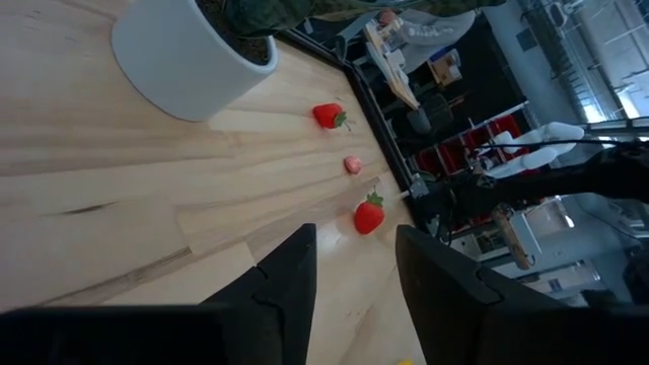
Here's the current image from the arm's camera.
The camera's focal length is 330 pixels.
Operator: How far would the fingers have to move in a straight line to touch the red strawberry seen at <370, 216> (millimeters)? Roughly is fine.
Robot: ~342 millimetres
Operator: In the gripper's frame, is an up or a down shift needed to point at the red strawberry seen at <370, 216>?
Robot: down
